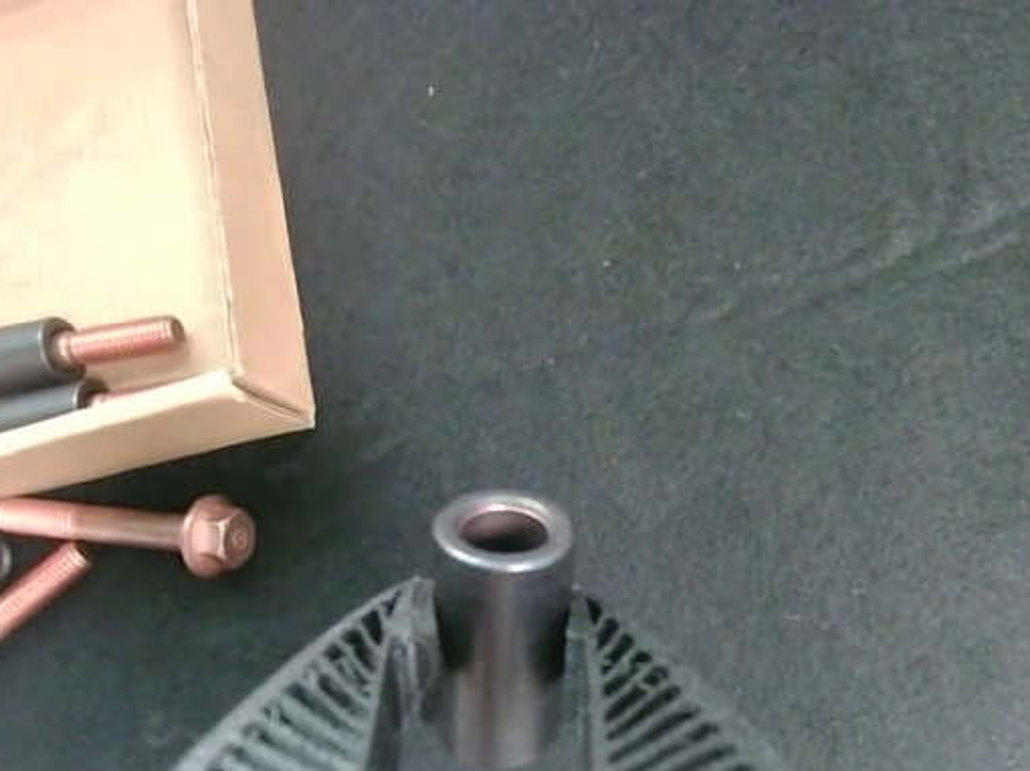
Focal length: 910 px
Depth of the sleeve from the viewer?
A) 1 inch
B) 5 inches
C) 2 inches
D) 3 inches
B
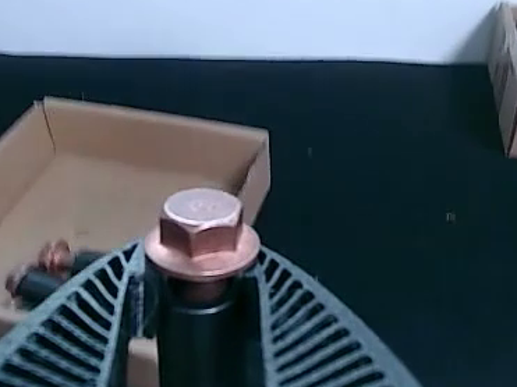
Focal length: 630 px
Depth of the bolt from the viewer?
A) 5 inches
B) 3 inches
A
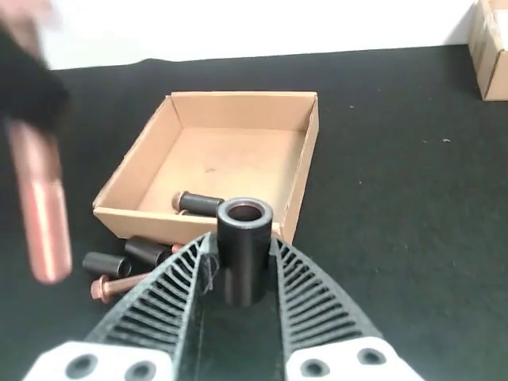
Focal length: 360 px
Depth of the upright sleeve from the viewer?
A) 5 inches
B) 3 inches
A
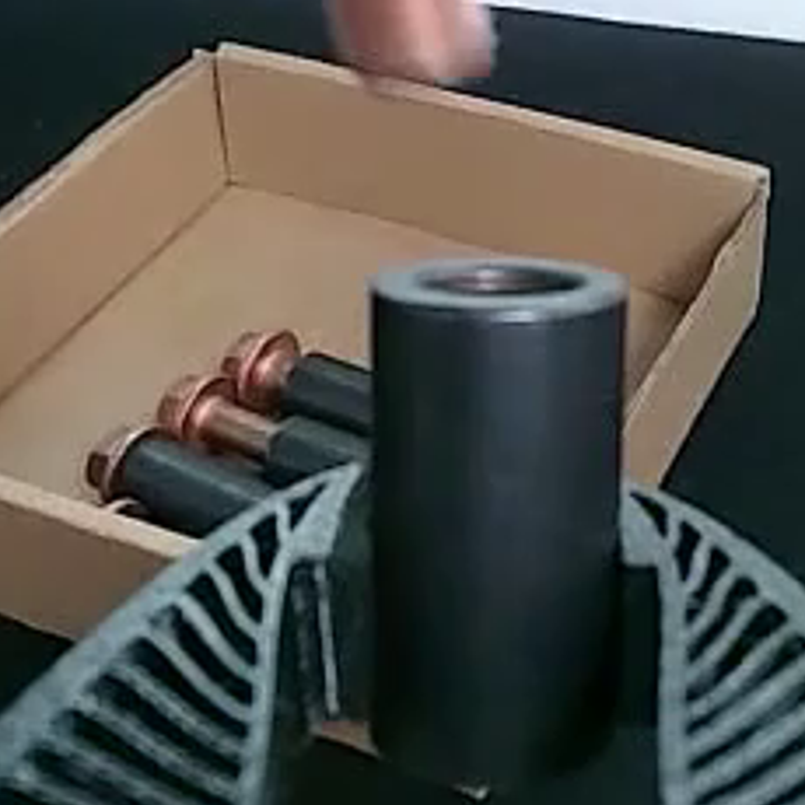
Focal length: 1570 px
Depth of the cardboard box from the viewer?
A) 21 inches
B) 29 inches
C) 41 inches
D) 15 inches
D
